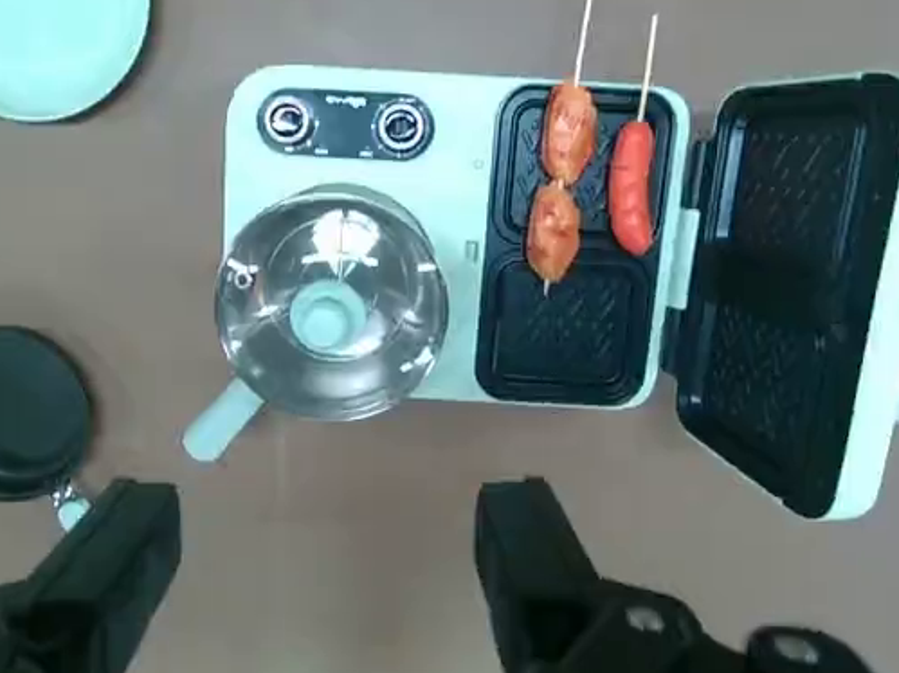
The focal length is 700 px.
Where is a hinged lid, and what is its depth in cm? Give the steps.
Position in the image: (804, 312)
Edge pixels: (779, 497), (829, 79)
Apparent size = √((829 − 779)² + (497 − 79)²) = 421 px
Real size ≈ 25.6 cm
Depth = focal length × real size / apparent size = 700 × 25.6 / 421 = 42.6 cm
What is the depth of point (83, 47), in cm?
57.7
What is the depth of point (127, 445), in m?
0.646
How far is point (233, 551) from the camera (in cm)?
66.3
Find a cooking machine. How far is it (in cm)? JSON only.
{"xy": [462, 249], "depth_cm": 55.2}
